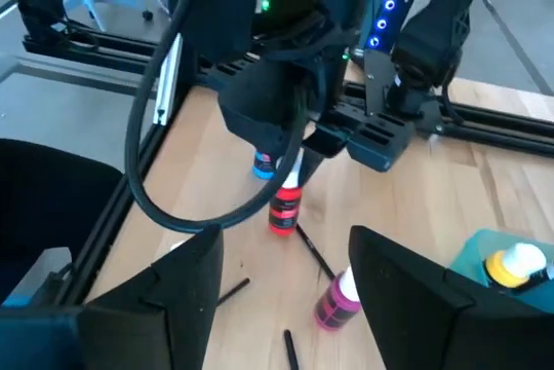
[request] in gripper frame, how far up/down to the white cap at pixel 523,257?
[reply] Down 11.5 cm
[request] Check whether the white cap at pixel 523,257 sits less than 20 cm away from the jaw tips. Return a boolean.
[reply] False
